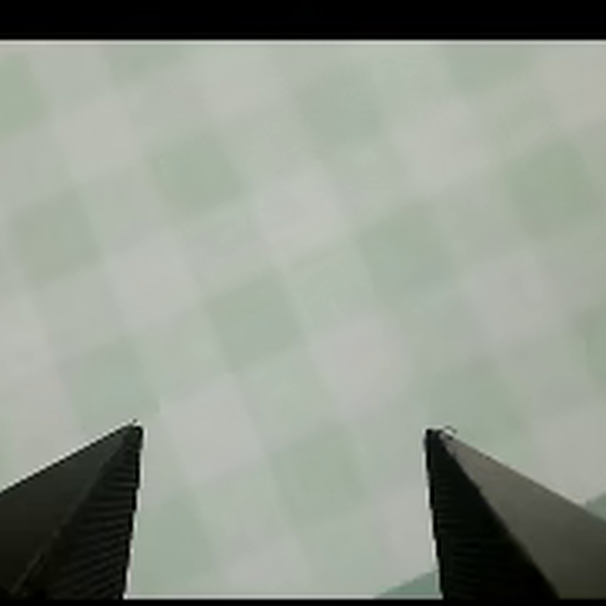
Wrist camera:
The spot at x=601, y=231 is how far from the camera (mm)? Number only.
393
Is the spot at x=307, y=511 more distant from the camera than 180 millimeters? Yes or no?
yes
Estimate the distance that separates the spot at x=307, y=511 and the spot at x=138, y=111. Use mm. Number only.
218
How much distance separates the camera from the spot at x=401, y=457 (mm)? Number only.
379
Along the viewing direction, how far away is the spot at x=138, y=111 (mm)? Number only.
412
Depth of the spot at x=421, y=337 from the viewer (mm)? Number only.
388
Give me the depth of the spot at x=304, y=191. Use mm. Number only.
402
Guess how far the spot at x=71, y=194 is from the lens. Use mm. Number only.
407
